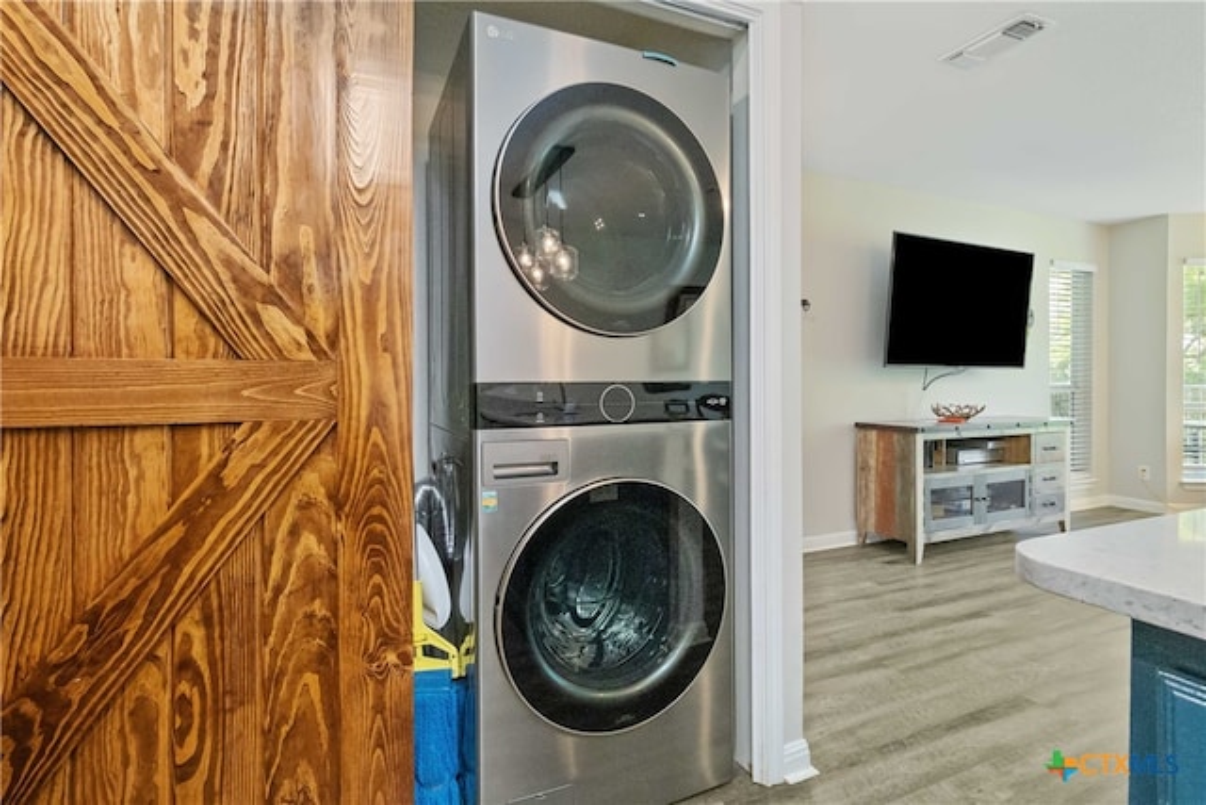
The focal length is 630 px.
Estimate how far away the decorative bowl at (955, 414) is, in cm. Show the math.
Edges: (930, 408), (984, 409)
Real span ~ 39.4 cm
Span in the image = sqrt((984 - 930)**2 + (409 - 408)**2) = 54 px
Distance from the camera = focal length * real span / span in the image = 630 * 39.4 / 54 = 459.7 cm
